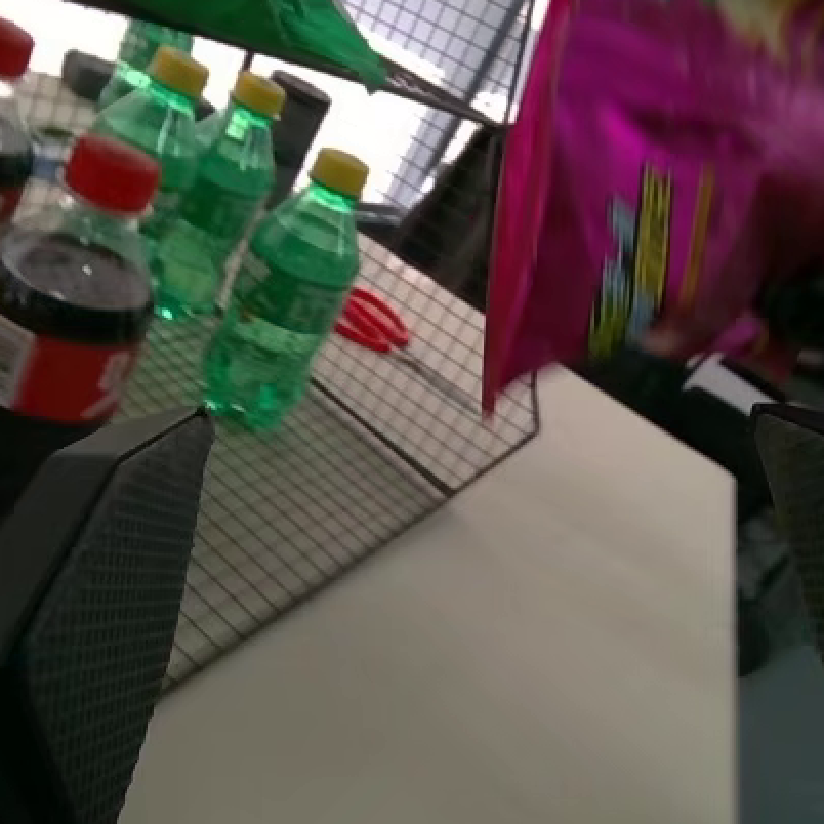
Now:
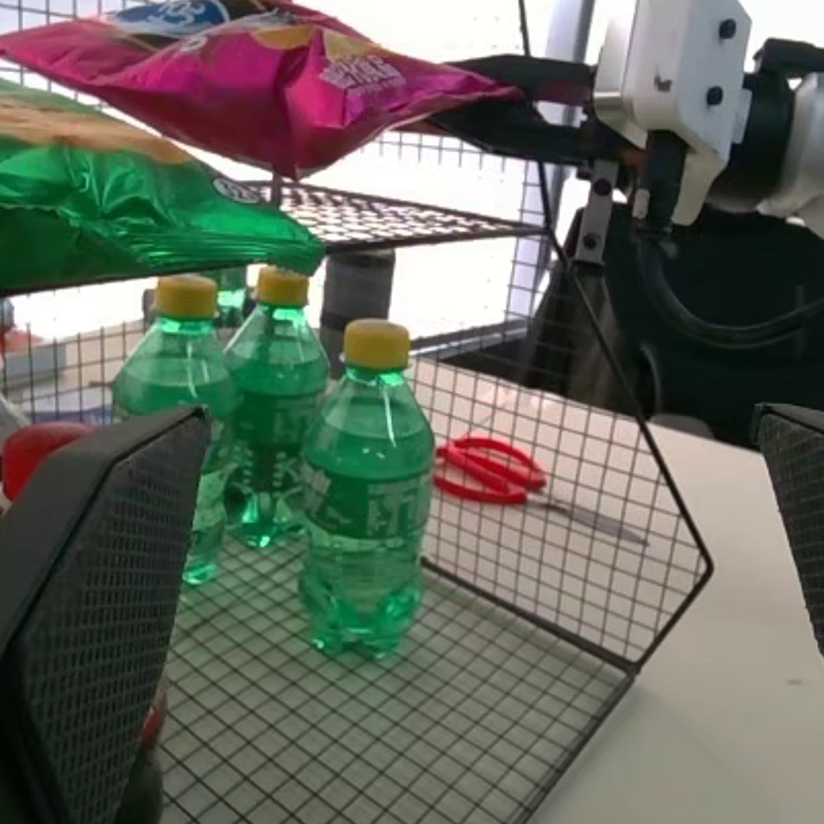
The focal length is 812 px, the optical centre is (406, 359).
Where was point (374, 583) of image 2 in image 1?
[275, 366]
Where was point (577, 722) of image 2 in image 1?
[400, 516]
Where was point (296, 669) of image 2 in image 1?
hidden
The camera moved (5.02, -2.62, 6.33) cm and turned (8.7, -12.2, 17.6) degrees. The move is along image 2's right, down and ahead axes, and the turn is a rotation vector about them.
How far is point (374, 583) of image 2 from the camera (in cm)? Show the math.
Match in image 1: (275, 366)
Lens distortion: small
Corrected for the turn = (275, 366) rotated by (-8.7, 12.2, -17.6) degrees = (473, 501)
Parallax in x = 473 − 374 = 99 px
Pixels from centre = 473 − 406 = 67 px
Depth = (focal length × move right − pixels from centre × move ahead) ÷ parallax = (812 × 5.02 − 67 × 6.33) ÷ 99 = (4076.24 − 424.11) ÷ 99 = 3652.13 ÷ 99 = 36.9 cm
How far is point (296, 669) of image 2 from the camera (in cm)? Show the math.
Match in image 1: hidden, so can't triangulate
Depth by eye ≈ 37.2 cm
